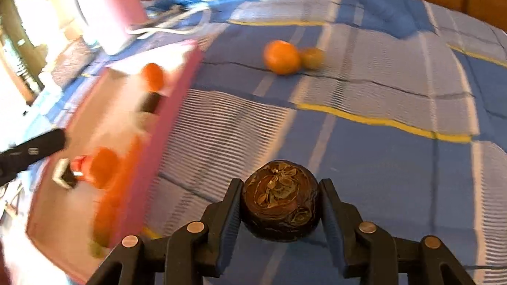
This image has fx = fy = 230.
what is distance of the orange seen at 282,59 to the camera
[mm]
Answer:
224 millimeters
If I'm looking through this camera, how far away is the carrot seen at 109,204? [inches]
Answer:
5.1 inches
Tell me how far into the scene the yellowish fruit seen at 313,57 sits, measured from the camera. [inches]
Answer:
8.7 inches
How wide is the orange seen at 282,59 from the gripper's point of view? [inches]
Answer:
1.5 inches
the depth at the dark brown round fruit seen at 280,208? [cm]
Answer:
10.0 centimeters
